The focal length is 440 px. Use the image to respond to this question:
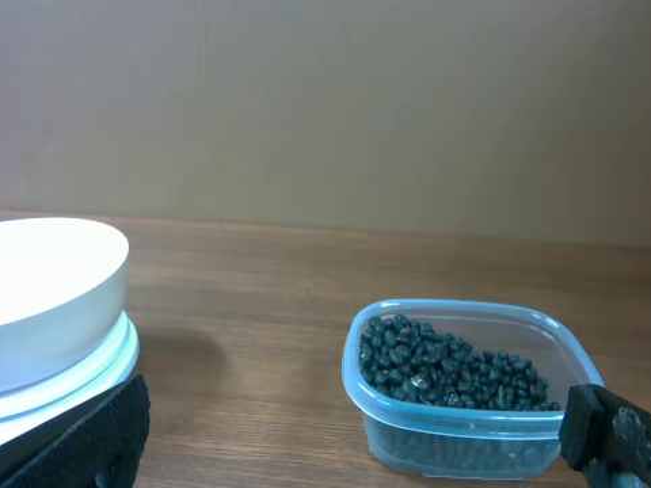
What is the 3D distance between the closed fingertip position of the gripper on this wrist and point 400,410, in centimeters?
16.0

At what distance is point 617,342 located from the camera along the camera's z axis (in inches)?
16.04

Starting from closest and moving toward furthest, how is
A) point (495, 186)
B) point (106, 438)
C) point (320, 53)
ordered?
point (106, 438) → point (320, 53) → point (495, 186)

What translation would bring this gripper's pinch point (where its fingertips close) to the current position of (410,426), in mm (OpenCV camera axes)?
(39, 67, 146)

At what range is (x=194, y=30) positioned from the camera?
0.551 m

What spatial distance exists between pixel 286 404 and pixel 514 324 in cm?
18.5

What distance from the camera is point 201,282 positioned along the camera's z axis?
503mm

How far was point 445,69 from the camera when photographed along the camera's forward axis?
53.6 cm

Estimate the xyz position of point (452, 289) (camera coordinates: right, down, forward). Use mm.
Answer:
(146, 52, 495)

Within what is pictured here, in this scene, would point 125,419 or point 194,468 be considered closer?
point 125,419

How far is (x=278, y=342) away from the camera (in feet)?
1.339

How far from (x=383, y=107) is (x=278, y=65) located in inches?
5.57

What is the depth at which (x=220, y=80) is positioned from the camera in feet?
1.886

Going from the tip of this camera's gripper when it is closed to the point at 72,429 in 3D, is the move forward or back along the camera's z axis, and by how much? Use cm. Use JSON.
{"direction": "back", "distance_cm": 2.0}

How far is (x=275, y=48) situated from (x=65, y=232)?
32.4 centimetres

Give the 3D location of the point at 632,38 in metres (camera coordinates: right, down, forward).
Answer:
(0.370, -0.248, 0.494)

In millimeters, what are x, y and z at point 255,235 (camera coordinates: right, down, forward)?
(-95, -12, 621)

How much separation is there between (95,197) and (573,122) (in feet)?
2.208

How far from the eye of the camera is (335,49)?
1.776ft

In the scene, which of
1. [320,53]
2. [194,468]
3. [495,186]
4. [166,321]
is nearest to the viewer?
[194,468]

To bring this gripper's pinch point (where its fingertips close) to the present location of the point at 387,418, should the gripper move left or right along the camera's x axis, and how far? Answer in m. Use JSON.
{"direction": "right", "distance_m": 0.027}

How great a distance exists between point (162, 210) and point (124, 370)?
359 millimetres

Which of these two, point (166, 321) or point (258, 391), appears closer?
point (258, 391)

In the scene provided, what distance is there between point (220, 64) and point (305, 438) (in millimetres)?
459

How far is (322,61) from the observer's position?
55.0 cm

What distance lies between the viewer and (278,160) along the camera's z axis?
24.09 inches
